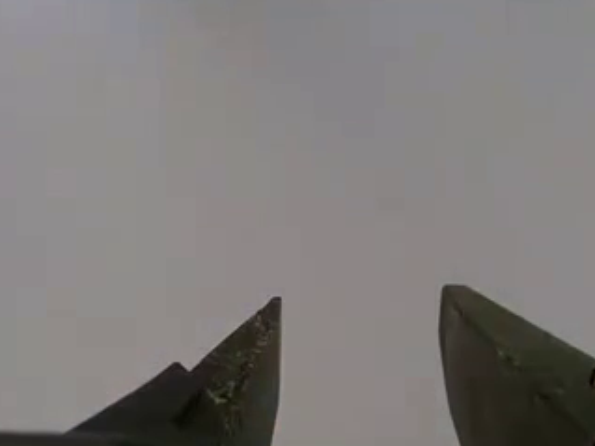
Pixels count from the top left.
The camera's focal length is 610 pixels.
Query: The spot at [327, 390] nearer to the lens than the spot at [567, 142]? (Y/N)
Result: Y
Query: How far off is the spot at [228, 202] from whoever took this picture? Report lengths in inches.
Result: about 11.3 inches
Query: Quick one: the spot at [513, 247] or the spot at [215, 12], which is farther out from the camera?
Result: the spot at [215, 12]
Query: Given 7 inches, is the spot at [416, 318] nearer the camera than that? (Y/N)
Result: N
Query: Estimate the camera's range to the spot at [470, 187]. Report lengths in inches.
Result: about 10.6 inches
